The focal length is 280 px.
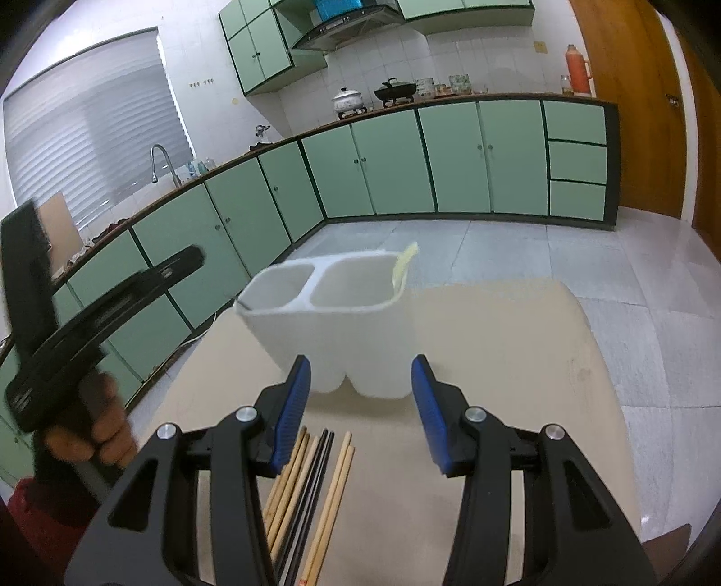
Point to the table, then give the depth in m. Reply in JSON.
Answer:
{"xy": [518, 343], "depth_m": 0.258}

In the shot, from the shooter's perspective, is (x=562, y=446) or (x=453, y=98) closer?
(x=562, y=446)

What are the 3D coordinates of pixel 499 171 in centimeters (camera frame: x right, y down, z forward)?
(78.4, -70.4, 133.1)

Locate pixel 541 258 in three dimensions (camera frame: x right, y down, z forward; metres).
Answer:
(0.882, -0.182, 1.142)

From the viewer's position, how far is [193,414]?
0.29m

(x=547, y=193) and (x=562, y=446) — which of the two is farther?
(x=547, y=193)

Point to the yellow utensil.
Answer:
[403, 266]

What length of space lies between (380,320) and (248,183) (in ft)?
5.52

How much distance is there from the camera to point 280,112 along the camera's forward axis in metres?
2.19

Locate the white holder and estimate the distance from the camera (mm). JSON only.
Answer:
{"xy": [325, 343], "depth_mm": 225}

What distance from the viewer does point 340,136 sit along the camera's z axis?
5.451 ft

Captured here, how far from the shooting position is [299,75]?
1806 millimetres

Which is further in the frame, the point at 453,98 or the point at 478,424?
the point at 453,98

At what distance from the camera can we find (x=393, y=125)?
4.758ft

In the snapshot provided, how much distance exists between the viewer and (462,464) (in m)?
0.06

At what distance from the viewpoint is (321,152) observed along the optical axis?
1809mm

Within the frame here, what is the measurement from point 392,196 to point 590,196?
1.30 metres

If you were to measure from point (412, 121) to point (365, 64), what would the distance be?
89.3 centimetres

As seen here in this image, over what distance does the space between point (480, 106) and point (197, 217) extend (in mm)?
1642

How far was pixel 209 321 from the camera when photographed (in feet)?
4.69
